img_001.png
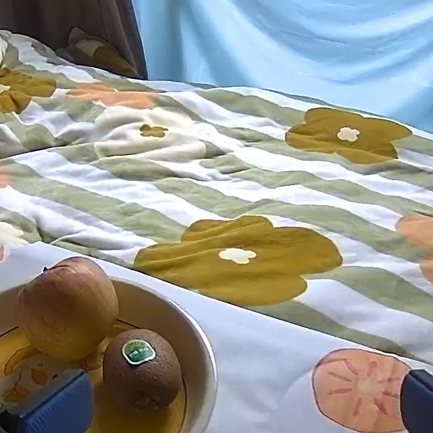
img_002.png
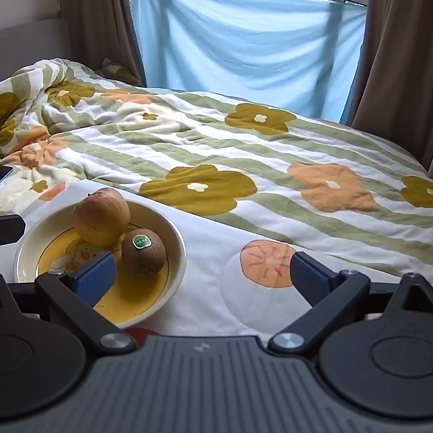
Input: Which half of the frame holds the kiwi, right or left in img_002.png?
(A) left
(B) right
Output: A
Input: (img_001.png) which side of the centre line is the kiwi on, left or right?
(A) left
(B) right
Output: A
